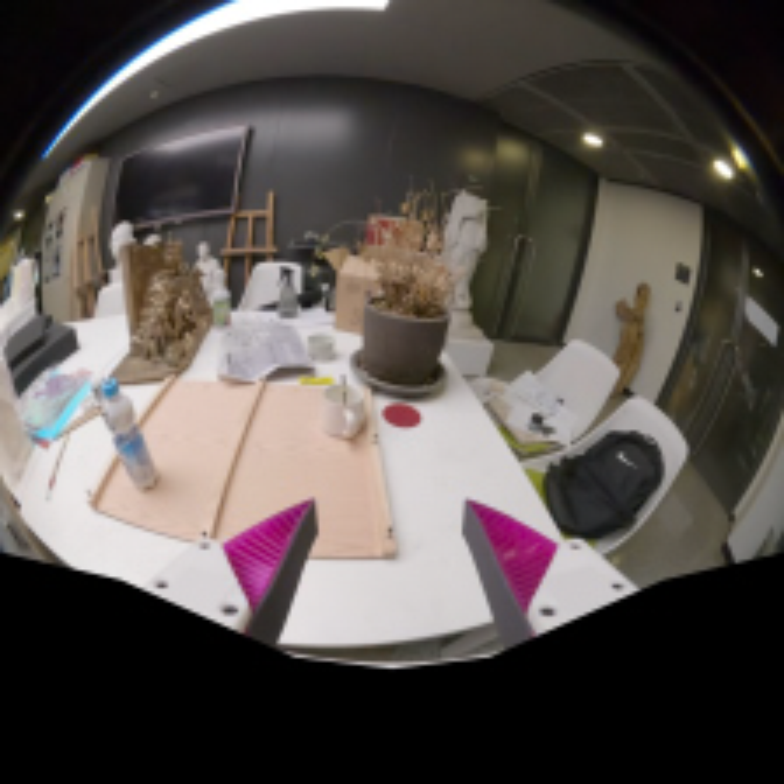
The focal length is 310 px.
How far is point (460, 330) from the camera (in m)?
2.565
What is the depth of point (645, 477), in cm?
68.2
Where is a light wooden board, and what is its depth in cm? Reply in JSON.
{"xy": [183, 456], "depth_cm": 48.0}
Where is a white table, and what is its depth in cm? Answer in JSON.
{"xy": [421, 561], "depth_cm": 40.2}
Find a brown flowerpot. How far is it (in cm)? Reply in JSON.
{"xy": [407, 344], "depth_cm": 72.0}
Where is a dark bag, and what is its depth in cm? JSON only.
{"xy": [603, 488], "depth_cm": 76.6}
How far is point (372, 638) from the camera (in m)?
0.286
